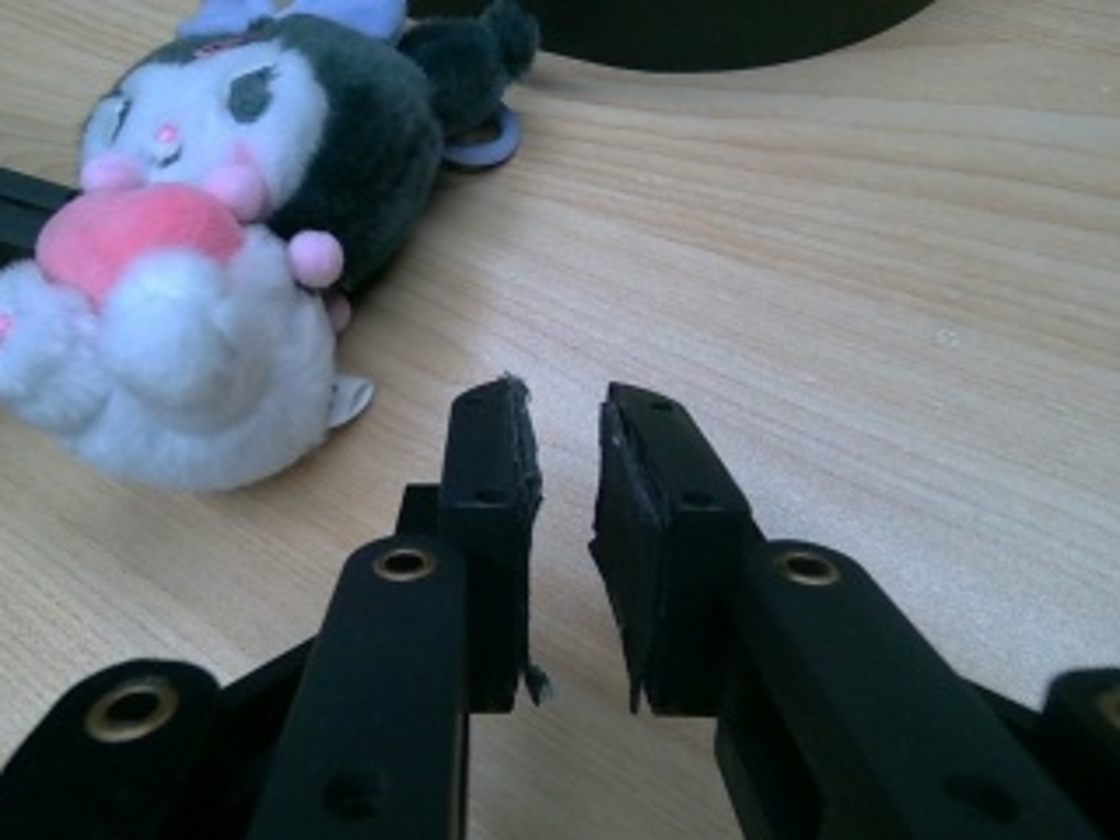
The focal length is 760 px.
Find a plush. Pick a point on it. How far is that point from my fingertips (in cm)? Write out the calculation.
Where the fingertips would meet: at (559, 464), depth ≈ 11.2 cm
Plush: at (152, 334), depth ≈ 11.0 cm
Ahead = object depth − fingertip depth = 11.0 − 11.2 = -0.2 cm
Right of the fingertips ≈ -5.9 cm
Down from the fingertips ≈ -1.9 cm
Total distance = √(ahead² + right² + down²) = √((-0.2)² + (-5.9)² + (-1.9)²) = 6.2 cm
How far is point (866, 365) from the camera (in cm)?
14.1
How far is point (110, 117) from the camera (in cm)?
14.5
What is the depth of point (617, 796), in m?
0.11
